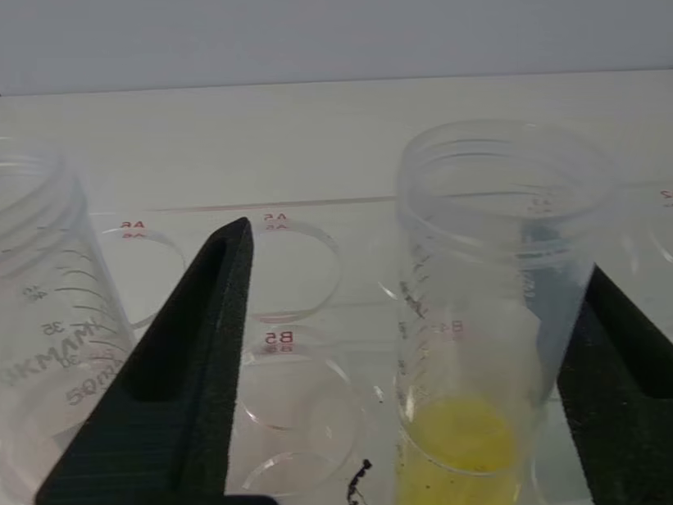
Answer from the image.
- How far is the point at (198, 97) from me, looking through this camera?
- around 29.0 centimeters
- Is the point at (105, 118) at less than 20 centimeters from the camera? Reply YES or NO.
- NO
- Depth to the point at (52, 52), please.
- around 28.0 centimeters
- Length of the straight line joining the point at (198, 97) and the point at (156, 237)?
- around 9.8 centimeters
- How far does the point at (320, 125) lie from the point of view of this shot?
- around 27.7 centimeters
